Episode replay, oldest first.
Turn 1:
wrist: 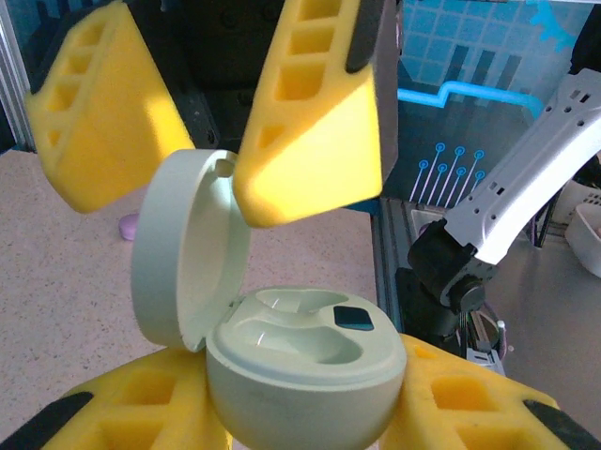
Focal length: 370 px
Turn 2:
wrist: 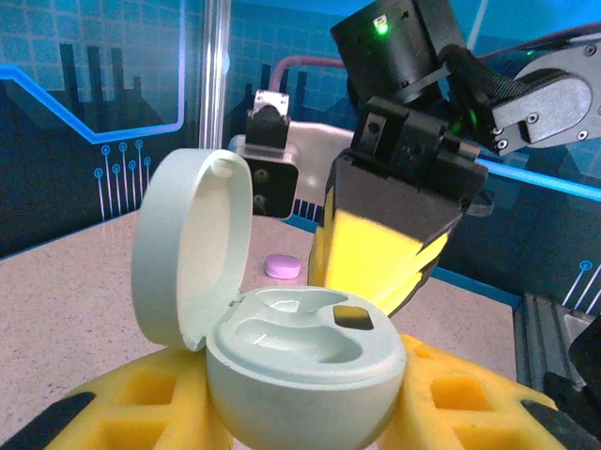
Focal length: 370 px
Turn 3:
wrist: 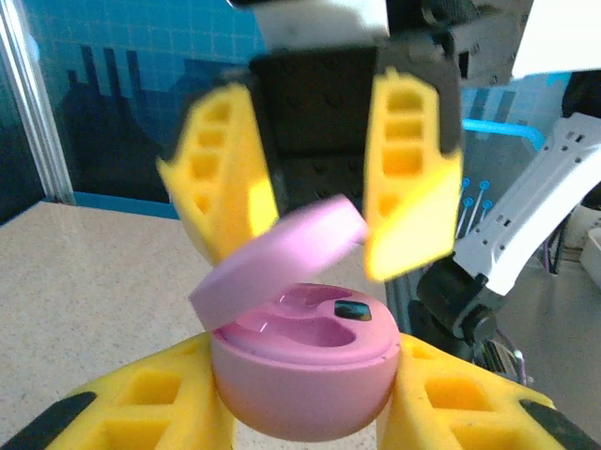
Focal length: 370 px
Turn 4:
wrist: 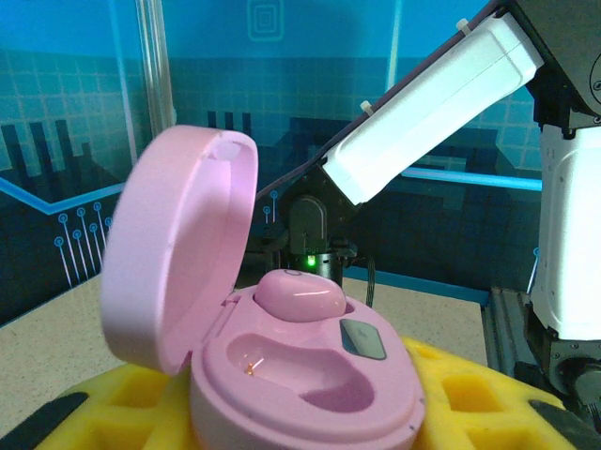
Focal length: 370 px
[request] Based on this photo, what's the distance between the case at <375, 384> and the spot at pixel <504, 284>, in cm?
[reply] 73.1 cm
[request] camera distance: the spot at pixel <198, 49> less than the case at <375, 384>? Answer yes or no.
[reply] No
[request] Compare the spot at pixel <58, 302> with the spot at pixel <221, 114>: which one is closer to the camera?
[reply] The spot at pixel <58, 302>
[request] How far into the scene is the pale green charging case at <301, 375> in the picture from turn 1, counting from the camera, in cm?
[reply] 5.5 cm
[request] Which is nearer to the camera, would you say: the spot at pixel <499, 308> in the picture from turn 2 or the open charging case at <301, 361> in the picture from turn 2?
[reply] The open charging case at <301, 361> in the picture from turn 2
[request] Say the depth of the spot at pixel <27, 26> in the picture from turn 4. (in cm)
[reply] 56.4 cm
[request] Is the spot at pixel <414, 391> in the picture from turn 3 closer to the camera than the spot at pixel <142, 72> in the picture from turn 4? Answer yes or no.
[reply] Yes
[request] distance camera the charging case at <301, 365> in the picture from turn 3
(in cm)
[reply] 6.2 cm
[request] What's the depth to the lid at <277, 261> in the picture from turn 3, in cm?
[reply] 6.6 cm
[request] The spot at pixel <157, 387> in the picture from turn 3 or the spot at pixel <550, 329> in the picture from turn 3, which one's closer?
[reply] The spot at pixel <157, 387> in the picture from turn 3
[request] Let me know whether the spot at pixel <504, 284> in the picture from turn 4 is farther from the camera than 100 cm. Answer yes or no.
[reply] No
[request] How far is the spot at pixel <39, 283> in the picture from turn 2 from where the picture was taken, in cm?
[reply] 49.9 cm
